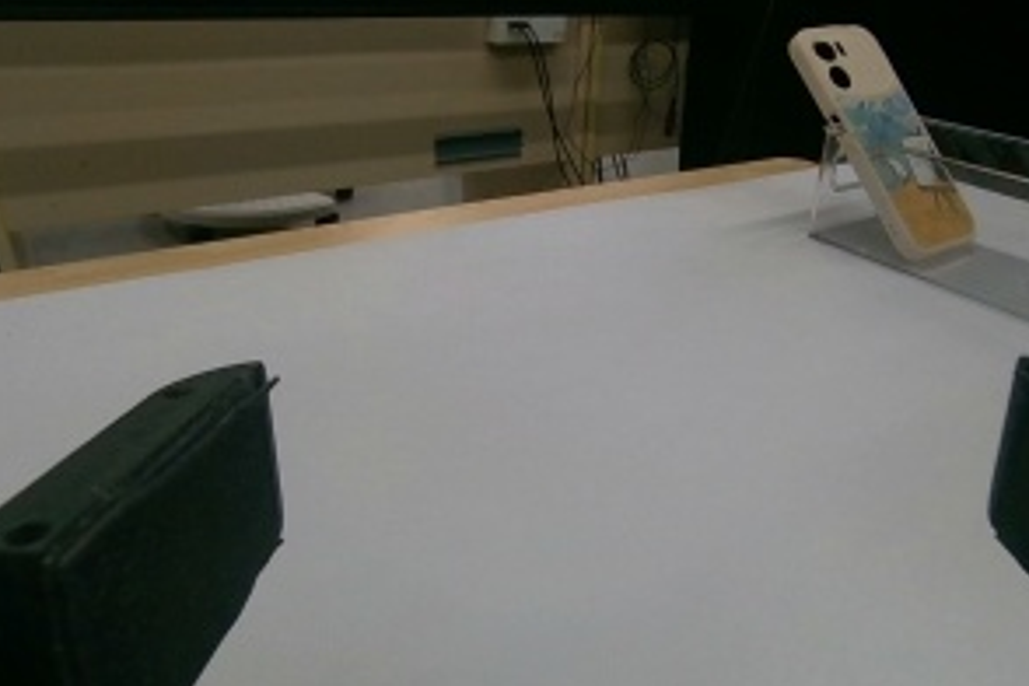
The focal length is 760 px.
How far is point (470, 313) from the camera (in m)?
0.386
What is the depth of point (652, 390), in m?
0.327
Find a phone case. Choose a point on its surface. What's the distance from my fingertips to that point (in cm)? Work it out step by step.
Where the fingertips would meet: at (620, 393), depth ~ 11.4 cm
Phone case: at (845, 68), depth ~ 49.9 cm
Forward = object depth - fingertip depth = 49.9 - 11.4 = 38.5 cm
Right of the fingertips ~ 18.1 cm
Down from the fingertips ~ -18.9 cm
Distance = sqrt(forward**2 + right**2 + down**2) = sqrt(38.5**2 + 18.1**2 + (-18.9)**2) = 46.6 cm
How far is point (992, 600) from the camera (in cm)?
22.7
